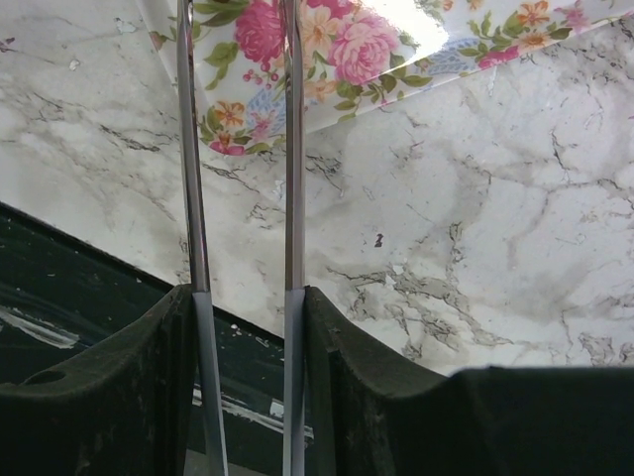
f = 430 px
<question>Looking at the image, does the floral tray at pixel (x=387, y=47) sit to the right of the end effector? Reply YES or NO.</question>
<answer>YES</answer>
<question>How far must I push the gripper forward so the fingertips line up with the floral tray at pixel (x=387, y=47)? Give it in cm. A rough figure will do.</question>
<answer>Estimated 12 centimeters.</answer>
